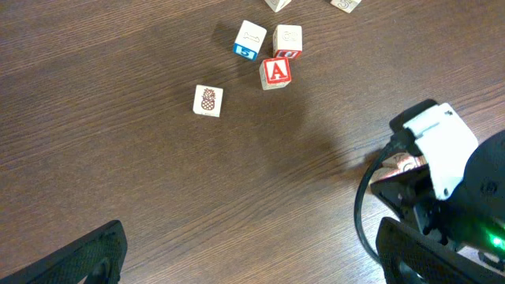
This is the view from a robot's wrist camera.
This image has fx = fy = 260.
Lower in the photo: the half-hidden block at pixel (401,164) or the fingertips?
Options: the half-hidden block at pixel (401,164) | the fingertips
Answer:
the fingertips
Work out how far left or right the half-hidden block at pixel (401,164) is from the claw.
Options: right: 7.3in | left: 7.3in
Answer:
right: 7.3in
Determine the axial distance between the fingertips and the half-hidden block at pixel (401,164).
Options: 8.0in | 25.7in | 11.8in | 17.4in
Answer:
8.0in
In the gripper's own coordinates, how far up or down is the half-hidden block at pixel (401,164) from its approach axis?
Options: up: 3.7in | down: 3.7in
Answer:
down: 3.7in
